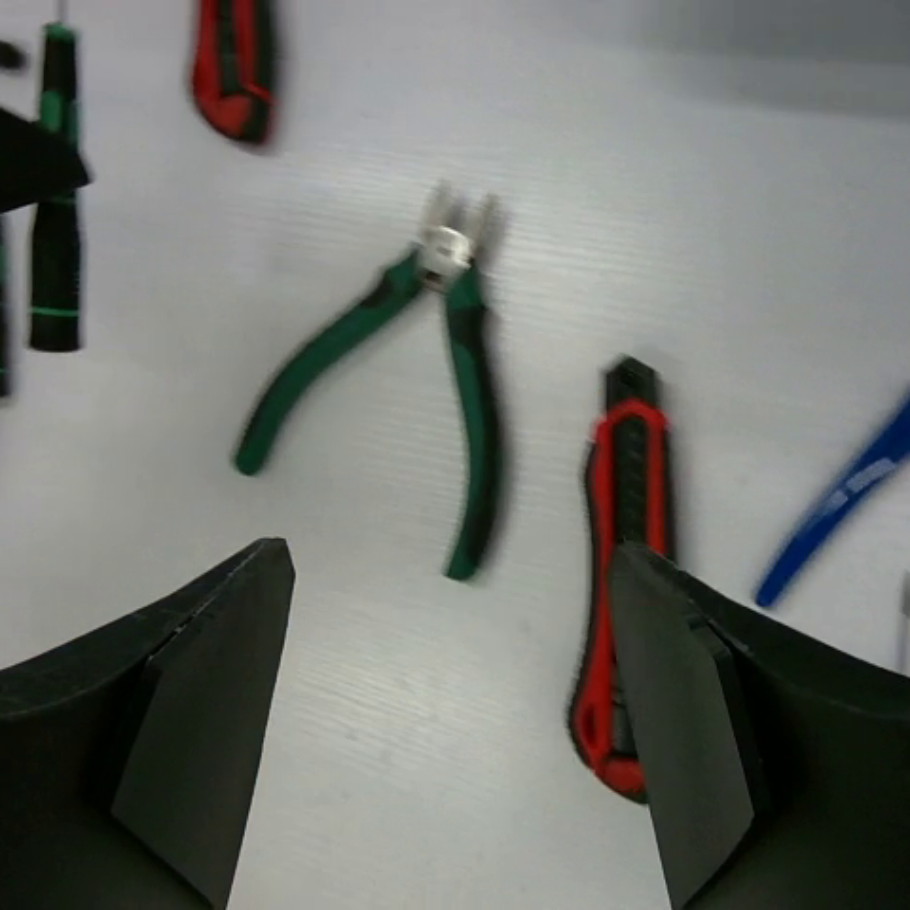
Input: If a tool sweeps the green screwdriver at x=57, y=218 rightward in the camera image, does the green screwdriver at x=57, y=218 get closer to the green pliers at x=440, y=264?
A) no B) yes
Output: B
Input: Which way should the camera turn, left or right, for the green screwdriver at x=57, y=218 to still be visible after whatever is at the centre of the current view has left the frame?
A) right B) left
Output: B
